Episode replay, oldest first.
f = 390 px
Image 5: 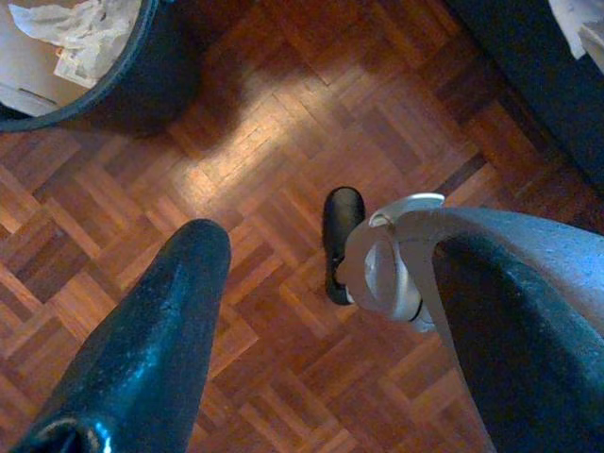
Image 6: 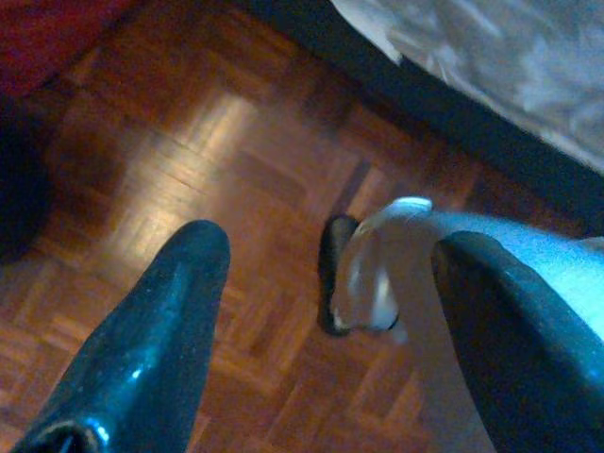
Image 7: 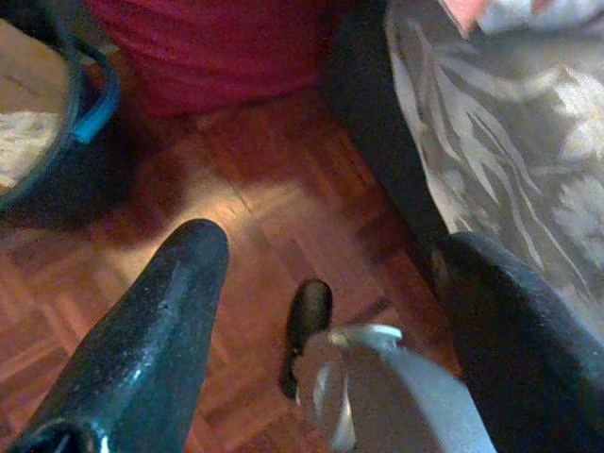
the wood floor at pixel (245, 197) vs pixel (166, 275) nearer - pixel (166, 275)
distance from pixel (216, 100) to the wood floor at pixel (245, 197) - 16.4 centimetres
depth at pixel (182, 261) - 7.7 centimetres
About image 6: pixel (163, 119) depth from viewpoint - 58.2 centimetres
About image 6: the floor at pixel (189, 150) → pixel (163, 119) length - 6.0 centimetres
